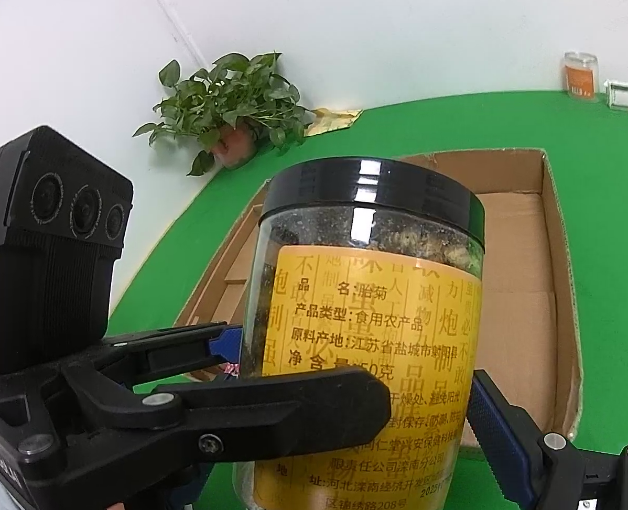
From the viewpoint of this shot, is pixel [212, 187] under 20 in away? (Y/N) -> N.
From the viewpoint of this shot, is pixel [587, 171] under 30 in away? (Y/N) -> Y.
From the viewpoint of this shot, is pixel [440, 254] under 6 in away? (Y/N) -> Y.
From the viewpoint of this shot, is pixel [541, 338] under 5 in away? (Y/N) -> N.
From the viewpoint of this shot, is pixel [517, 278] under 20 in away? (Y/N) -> Y.
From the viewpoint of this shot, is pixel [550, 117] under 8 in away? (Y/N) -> N.
